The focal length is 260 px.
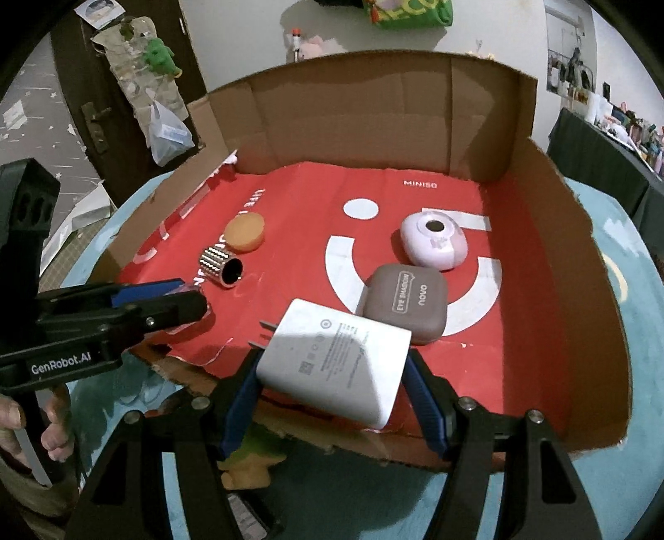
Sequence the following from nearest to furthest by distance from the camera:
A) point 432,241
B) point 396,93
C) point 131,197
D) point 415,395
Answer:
point 415,395
point 432,241
point 396,93
point 131,197

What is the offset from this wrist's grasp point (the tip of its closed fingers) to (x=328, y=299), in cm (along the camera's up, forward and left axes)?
(2.9, 4.0, 0.4)

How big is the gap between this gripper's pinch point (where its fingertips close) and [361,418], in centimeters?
4.3

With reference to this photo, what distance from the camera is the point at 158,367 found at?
113 mm

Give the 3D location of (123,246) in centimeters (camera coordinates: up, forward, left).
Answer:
(4.0, 18.1, 20.0)

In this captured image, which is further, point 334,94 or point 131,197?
point 131,197

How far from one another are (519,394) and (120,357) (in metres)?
0.199

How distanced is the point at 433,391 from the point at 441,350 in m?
0.062

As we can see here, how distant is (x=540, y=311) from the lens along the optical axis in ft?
0.395

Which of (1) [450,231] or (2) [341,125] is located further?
(2) [341,125]

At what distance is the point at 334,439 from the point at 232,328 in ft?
0.361

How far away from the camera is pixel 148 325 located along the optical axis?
101mm

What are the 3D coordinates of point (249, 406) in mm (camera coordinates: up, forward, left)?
(-46, 88, 33)

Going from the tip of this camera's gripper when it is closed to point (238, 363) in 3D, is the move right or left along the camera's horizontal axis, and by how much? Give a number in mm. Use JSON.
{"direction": "left", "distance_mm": 60}

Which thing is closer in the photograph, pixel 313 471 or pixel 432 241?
pixel 313 471

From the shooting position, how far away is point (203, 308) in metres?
0.137

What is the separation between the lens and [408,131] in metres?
0.215

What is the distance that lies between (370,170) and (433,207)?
9.1 centimetres

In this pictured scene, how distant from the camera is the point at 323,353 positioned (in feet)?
0.337

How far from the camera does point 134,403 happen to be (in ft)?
0.468

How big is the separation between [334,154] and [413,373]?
0.253 meters

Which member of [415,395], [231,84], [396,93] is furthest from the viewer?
[231,84]

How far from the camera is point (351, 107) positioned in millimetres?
211

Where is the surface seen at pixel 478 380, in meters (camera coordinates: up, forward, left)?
(-0.052, 0.121, -0.083)

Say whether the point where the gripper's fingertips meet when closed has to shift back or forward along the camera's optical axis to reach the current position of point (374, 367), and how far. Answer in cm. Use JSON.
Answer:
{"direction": "back", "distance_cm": 3.2}

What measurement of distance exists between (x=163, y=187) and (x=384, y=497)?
1.059ft

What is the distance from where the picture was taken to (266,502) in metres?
0.099
